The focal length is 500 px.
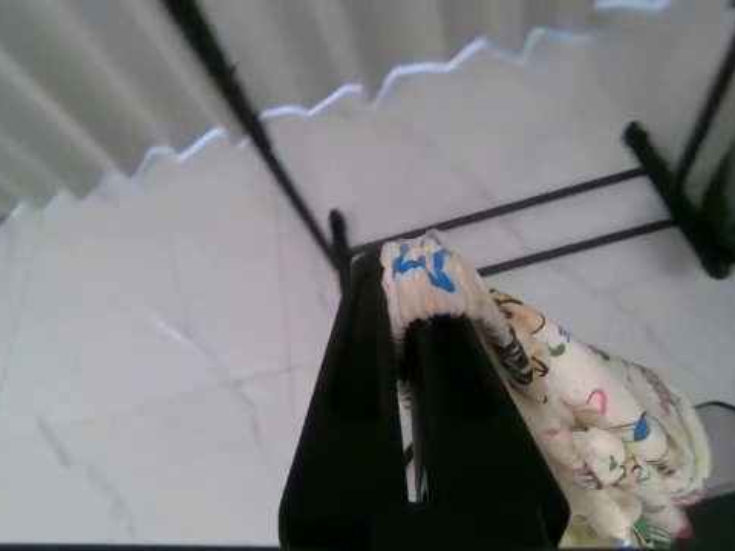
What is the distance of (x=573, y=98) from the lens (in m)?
1.27

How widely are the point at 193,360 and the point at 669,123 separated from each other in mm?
1234

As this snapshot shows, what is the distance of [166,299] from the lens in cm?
125.4

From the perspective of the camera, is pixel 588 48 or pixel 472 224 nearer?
pixel 472 224

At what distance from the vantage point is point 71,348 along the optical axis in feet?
4.08

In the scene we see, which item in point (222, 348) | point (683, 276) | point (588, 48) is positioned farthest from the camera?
point (588, 48)

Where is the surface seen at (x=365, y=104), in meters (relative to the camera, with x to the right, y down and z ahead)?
(-0.006, -0.489, 1.427)

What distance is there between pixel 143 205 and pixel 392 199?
750mm

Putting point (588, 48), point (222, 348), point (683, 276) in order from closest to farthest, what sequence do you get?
point (683, 276), point (222, 348), point (588, 48)

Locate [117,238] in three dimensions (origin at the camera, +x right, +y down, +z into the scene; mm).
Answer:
(-721, -107, 1402)

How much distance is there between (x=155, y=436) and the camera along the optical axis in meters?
1.07

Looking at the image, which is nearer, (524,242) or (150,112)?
(524,242)

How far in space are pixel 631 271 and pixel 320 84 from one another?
941 mm

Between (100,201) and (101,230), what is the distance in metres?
0.12

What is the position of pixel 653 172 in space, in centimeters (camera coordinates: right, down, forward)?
(61.1, -22.1, 107.8)

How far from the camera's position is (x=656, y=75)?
1.24m

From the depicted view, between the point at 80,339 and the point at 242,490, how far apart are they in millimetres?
630

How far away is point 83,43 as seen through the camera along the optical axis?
46.43 inches

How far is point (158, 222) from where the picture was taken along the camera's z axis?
4.565 ft

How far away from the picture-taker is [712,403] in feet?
2.16

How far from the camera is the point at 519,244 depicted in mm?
1103

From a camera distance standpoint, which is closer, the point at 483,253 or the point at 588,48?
the point at 483,253

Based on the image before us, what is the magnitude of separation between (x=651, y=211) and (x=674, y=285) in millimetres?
175
